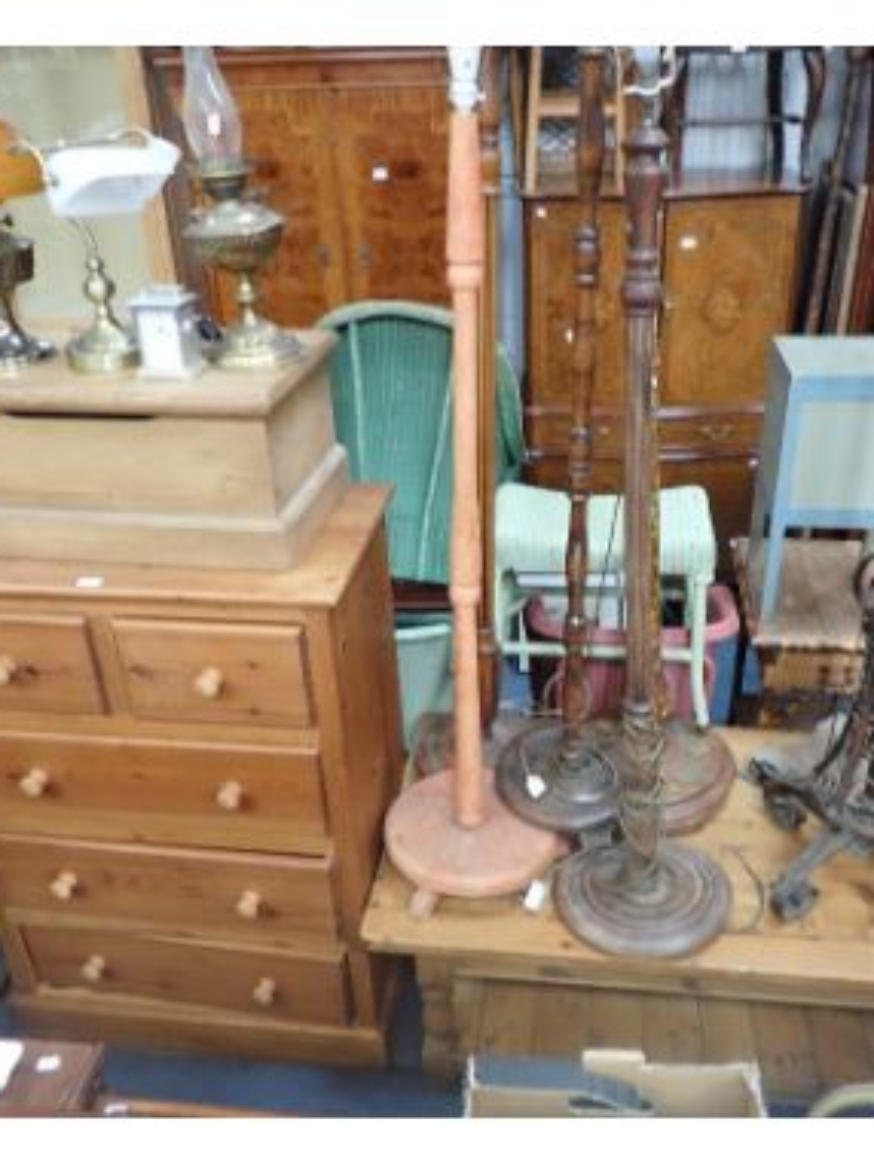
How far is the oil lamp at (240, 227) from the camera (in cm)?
121.8
